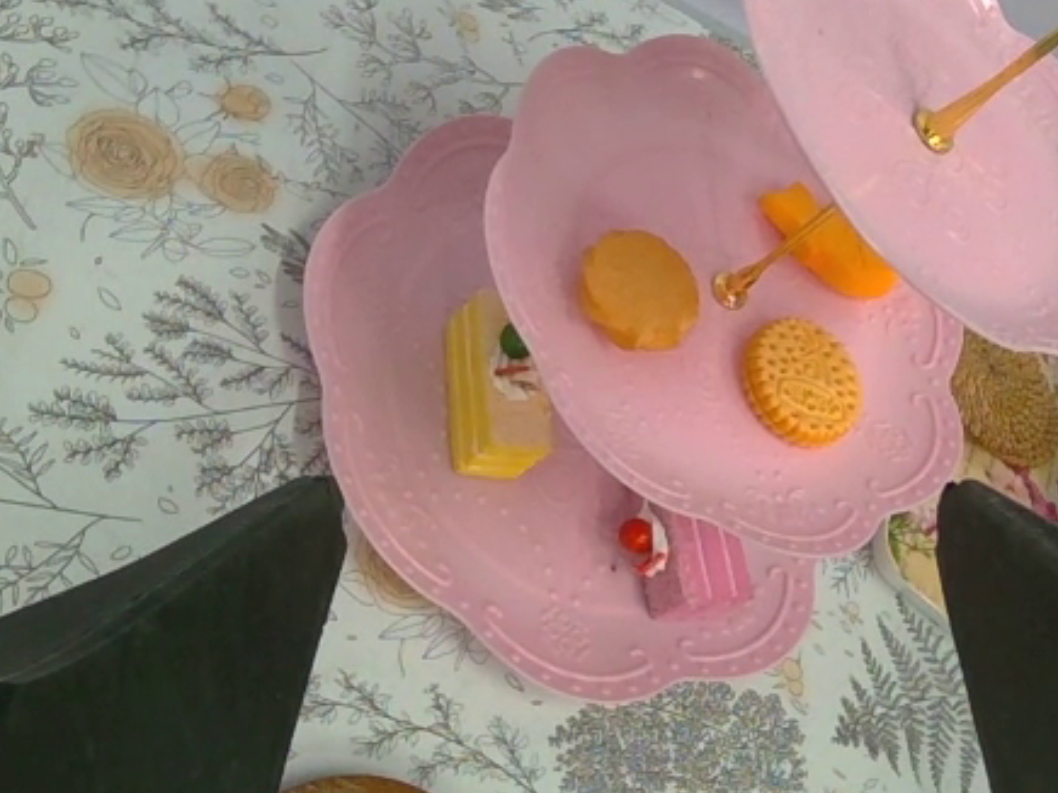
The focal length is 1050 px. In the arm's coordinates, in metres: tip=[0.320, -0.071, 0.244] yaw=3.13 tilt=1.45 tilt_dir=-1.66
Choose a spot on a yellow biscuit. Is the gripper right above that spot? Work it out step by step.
Yellow biscuit: pixel (804, 389)
Going straight down, the gripper lands at: (229, 769)
Offset right in the image ~ 0.140 m
Offset up in the image ~ 0.120 m
Image right, in the arm's axes = (cos(yaw), sin(yaw)) = (cos(3.13), sin(3.13)) = (-1.000, 0.012)
Image up, in the arm's axes = (-sin(yaw), cos(yaw)) = (-0.012, -1.000)
Move = offset right * image right + offset up * image up = 0.140 * (-1.000, 0.012) + 0.120 * (-0.012, -1.000) = (-0.141, -0.118) m
New position = tip + move = (0.320, -0.071) + (-0.141, -0.118) = (0.179, -0.189) m
Length of the move = sqrt((-0.141)**2 + (-0.118)**2) = 0.184 m
Lined up (within 0.02 m)? 0.184 >= 0.02, so no
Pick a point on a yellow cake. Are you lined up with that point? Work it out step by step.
Yellow cake: pixel (488, 377)
Going straight down, the gripper lands at: (229, 769)
Offset right in the image ~ 0.055 m
Offset up in the image ~ 0.138 m
Image right, in the arm's axes = (cos(yaw), sin(yaw)) = (cos(3.13), sin(3.13)) = (-1.000, 0.012)
Image up, in the arm's axes = (-sin(yaw), cos(yaw)) = (-0.012, -1.000)
Move = offset right * image right + offset up * image up = 0.055 * (-1.000, 0.012) + 0.138 * (-0.012, -1.000) = (-0.057, -0.137) m
New position = tip + move = (0.320, -0.071) + (-0.057, -0.137) = (0.263, -0.208) m
Length of the move = sqrt((-0.057)**2 + (-0.137)**2) = 0.148 m
Lined up (within 0.02 m)? 0.148 >= 0.02, so no
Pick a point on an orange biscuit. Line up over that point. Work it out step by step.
Orange biscuit: pixel (639, 292)
Going straight down, the gripper lands at: (229, 769)
Offset right in the image ~ 0.070 m
Offset up in the image ~ 0.133 m
Image right, in the arm's axes = (cos(yaw), sin(yaw)) = (cos(3.13), sin(3.13)) = (-1.000, 0.012)
Image up, in the arm's axes = (-sin(yaw), cos(yaw)) = (-0.012, -1.000)
Move = offset right * image right + offset up * image up = 0.070 * (-1.000, 0.012) + 0.133 * (-0.012, -1.000) = (-0.072, -0.132) m
New position = tip + move = (0.320, -0.071) + (-0.072, -0.132) = (0.248, -0.203) m
Length of the move = sqrt((-0.072)**2 + (-0.132)**2) = 0.150 m
Already lined up (within 0.02 m)? 0.150 >= 0.02, so no
